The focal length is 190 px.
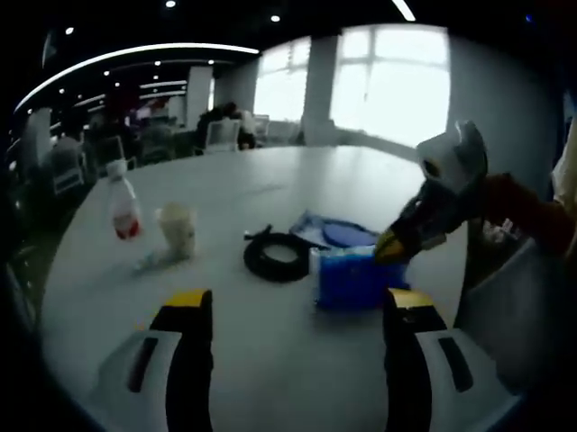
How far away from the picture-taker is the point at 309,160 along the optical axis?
0.985m

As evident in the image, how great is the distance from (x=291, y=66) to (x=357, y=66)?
1.450 m

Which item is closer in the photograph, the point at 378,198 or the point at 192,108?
the point at 378,198

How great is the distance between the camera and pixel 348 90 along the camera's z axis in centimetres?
230.8

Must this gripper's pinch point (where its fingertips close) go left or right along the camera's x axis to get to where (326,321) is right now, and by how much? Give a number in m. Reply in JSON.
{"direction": "right", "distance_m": 0.041}

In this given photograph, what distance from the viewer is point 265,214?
43.6 cm

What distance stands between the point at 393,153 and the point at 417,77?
3.544ft

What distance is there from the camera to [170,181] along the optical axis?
1.881 feet

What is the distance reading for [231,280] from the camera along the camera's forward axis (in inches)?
10.04

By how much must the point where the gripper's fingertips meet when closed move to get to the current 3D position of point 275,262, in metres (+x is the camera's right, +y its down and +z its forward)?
(-0.029, 0.027, 0.157)

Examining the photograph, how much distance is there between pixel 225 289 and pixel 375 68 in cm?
285.0

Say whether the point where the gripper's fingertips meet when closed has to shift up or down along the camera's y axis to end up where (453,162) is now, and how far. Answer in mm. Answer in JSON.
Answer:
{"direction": "up", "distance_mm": 98}

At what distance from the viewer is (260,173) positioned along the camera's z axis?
710mm

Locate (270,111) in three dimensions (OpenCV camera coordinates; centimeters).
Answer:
(-53.7, -210.4, 362.3)

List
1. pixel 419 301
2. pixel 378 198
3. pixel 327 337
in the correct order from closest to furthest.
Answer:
pixel 419 301
pixel 327 337
pixel 378 198

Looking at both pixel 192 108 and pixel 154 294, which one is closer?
pixel 154 294

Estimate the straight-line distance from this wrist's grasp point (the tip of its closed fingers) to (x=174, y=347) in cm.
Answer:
8.8

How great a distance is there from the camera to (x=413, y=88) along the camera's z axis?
1.624 m

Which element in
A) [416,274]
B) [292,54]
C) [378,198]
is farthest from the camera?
[292,54]

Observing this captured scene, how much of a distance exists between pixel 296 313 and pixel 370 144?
100.23 inches

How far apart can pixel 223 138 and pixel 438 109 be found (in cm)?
254.3

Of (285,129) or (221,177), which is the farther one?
(285,129)

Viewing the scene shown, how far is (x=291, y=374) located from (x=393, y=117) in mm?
2571

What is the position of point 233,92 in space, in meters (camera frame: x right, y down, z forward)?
(-1.802, -3.380, 4.474)

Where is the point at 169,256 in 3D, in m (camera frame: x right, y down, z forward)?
(-0.221, 0.078, 0.273)

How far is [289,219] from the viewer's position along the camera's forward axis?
16.83 inches

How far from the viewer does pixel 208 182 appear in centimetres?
58.8
